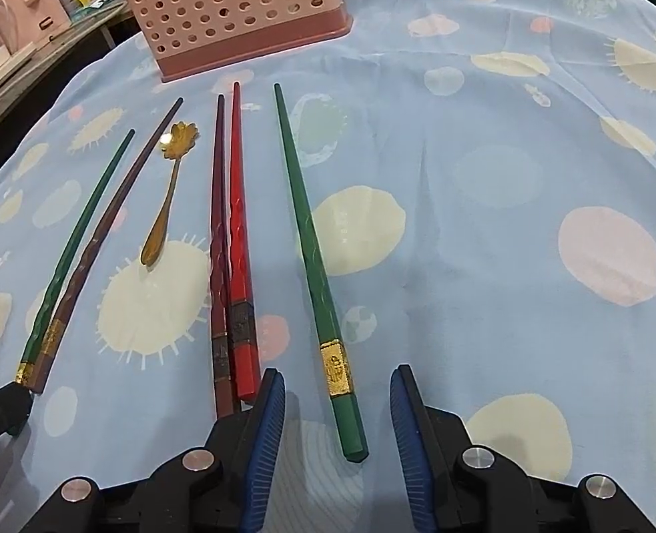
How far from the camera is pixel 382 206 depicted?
0.569ft

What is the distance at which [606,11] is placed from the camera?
238 millimetres

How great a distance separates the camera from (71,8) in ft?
2.304

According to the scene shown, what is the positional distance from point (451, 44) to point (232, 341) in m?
0.248

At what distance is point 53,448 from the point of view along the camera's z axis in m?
0.139

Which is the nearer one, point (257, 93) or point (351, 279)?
point (351, 279)

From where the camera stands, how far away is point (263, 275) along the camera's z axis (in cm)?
16.7

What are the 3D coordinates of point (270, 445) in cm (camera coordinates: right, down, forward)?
(-1.5, 4.5, 9.6)

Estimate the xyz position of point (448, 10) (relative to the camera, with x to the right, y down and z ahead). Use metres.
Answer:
(0.100, -0.219, 0.293)

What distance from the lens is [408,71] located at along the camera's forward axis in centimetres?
23.3

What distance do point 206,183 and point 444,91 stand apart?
143 mm

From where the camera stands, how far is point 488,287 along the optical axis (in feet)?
0.448

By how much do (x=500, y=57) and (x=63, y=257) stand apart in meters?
0.300

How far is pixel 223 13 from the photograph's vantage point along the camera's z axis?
29.3cm

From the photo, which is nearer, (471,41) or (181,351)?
(181,351)

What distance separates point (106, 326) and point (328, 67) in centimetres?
21.4

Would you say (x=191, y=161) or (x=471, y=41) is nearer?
(x=191, y=161)

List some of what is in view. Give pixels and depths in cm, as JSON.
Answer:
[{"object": "single chopstick", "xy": [313, 259], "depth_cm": 16.3}]
